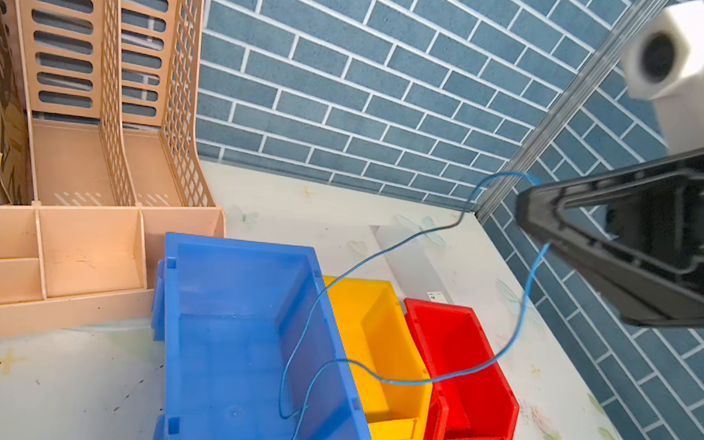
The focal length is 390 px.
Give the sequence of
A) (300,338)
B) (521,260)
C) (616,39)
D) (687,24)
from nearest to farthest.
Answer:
(687,24) < (300,338) < (616,39) < (521,260)

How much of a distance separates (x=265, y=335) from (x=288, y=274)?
3.13 inches

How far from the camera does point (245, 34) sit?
1.856 feet

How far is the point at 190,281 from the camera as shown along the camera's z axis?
0.383 m

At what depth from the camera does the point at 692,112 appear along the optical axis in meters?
0.181

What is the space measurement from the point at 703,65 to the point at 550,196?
9.6 cm

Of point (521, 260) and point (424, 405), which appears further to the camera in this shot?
point (521, 260)

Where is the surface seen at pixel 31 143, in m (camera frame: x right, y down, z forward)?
(-0.370, -0.080, 0.457)

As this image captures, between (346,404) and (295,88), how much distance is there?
47.9 centimetres

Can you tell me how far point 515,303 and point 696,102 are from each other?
0.621 meters

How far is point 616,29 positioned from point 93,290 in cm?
90.4

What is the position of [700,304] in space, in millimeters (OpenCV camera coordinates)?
(126, 29, 138)

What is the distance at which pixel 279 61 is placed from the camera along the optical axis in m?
0.605

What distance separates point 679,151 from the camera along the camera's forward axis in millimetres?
191

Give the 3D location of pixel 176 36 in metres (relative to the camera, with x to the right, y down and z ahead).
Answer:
(-0.228, -0.220, 0.523)

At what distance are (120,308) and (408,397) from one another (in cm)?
31.7

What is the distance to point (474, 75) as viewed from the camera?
0.721 metres

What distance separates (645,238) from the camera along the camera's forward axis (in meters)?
0.167

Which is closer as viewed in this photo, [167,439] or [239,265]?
[167,439]

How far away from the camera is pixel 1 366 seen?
1.056 feet

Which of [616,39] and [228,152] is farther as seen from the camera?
[616,39]

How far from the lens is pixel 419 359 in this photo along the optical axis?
0.426 metres

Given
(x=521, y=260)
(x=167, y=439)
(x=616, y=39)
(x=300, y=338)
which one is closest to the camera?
(x=167, y=439)
